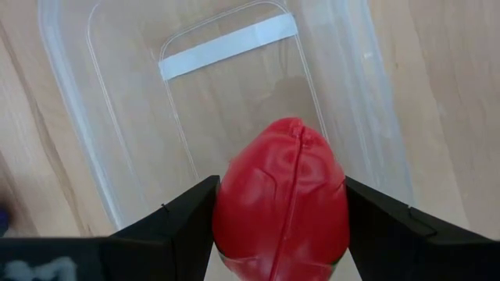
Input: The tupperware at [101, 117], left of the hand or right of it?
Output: left
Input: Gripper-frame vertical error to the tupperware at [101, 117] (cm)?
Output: 1.3 up
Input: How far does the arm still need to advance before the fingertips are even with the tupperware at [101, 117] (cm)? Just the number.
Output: 6.3
